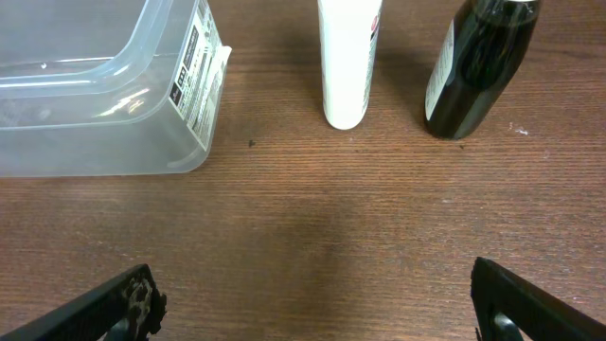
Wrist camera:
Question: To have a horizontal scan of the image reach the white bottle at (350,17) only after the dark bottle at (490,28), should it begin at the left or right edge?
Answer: right

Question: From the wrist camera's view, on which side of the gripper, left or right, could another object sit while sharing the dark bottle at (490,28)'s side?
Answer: right

